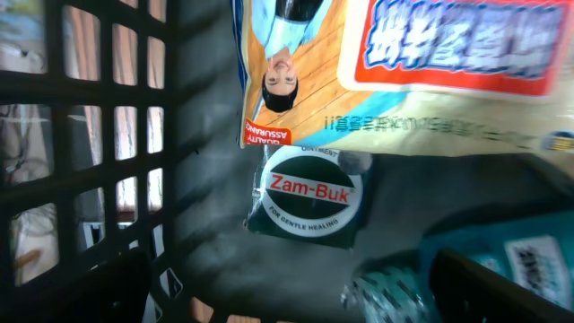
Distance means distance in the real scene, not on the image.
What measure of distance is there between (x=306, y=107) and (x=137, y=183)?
0.306ft

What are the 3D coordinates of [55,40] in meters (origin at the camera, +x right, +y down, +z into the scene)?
(-0.080, -0.042, 0.099)

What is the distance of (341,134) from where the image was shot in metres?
0.14

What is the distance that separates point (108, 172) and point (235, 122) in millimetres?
75

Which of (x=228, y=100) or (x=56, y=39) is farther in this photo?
(x=228, y=100)

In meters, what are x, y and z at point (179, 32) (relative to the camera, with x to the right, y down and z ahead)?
(-0.062, -0.074, 0.165)

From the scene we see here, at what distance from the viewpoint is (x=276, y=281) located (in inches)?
7.64

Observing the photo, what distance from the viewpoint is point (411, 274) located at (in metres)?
0.17

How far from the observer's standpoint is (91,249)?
0.12m

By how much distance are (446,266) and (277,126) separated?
0.09m

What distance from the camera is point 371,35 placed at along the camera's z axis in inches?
4.73

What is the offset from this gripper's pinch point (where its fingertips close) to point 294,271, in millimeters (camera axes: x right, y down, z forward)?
(5, 39, 97)

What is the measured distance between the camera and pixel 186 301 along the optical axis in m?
0.18

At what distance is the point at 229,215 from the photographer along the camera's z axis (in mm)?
190

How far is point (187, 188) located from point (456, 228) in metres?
0.17

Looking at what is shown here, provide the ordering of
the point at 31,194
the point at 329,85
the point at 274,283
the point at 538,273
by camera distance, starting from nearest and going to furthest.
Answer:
the point at 31,194 < the point at 329,85 < the point at 538,273 < the point at 274,283

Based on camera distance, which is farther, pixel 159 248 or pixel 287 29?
pixel 159 248

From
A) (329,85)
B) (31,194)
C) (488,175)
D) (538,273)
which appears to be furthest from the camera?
(488,175)

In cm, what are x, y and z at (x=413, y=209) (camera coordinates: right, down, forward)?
(7.7, 2.9, 18.0)

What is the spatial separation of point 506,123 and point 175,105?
17.0cm

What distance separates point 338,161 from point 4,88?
131mm

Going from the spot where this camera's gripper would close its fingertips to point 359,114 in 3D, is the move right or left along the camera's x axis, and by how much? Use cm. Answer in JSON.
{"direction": "right", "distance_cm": 3.4}

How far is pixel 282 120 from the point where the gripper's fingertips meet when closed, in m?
0.07

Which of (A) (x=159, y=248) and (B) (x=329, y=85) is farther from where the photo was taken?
(A) (x=159, y=248)

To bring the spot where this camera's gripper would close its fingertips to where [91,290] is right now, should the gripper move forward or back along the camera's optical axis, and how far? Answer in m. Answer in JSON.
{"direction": "back", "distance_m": 0.026}

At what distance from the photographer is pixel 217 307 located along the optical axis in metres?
0.19

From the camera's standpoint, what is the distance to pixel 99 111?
11.9 centimetres
